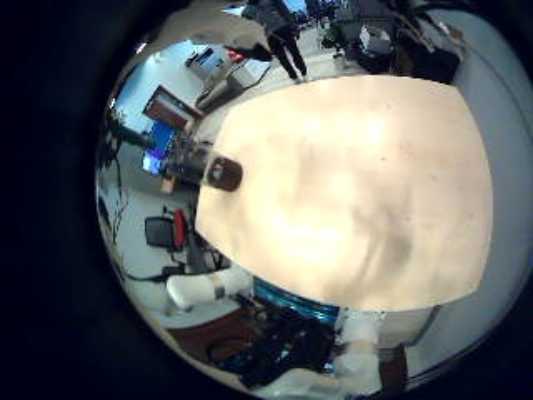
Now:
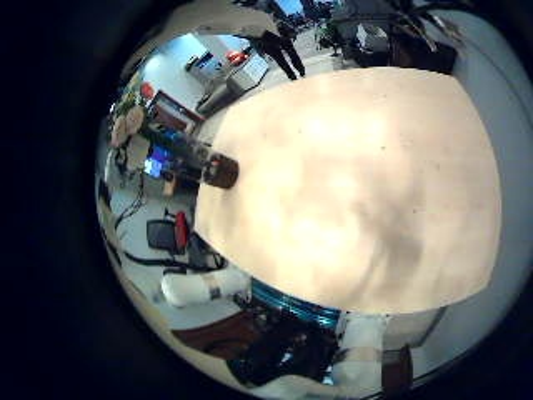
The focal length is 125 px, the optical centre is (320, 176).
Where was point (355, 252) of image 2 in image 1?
[353, 253]
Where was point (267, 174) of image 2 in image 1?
[270, 177]
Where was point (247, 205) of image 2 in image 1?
[249, 207]
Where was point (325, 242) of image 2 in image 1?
[325, 244]
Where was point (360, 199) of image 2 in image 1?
[359, 205]
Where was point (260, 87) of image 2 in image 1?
[261, 85]
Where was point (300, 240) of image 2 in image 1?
[302, 242]
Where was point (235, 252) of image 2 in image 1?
[237, 252]
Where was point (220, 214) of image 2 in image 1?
[222, 214]
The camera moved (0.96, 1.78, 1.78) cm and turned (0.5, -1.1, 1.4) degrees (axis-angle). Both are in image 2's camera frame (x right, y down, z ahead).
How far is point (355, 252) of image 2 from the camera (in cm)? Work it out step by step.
Match in image 1: (353, 253)
Lens distortion: too large to triangulate
Depth: about 23.0 cm
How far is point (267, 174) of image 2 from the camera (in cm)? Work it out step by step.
Match in image 1: (270, 177)
Lens distortion: small
With the camera's turn undone = (270, 177) rotated by (-0.5, 1.1, -1.4) degrees = (273, 179)
Disparity in x = 273 - 267 = 6 px, too small to triangulate
Depth: about 35.9 cm
